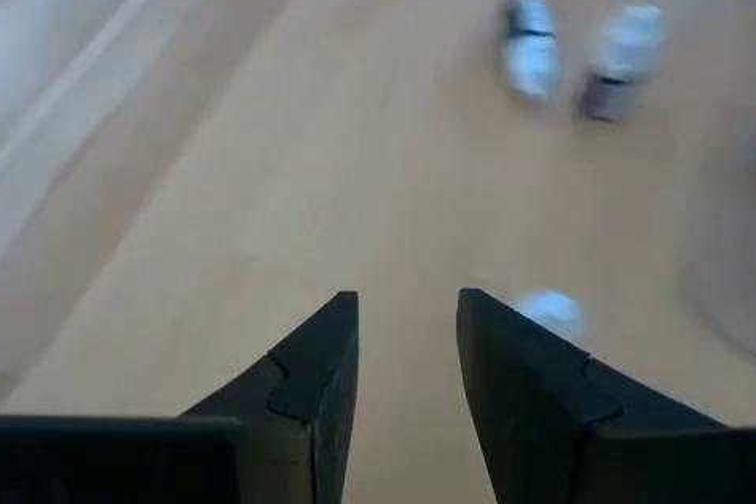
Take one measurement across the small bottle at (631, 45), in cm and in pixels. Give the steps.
Physical size: about 4.5 cm
Endpoints: (595, 119), (651, 6)
Size in pixels = sqrt((651 - 595)^2 + (119 - 6)^2) = 126 px
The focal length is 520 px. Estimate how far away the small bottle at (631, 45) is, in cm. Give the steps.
Depth = focal length * physical size / size in pixels = 520 * 4.5 / 126 = 18.6 cm
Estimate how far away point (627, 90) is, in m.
0.195
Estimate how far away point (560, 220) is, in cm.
19.6
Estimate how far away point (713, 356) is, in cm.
16.8
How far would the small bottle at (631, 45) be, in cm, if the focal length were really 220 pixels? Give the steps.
Depth = focal length * physical size / size in pixels = 220 * 4.5 / 126 = 7.9 cm
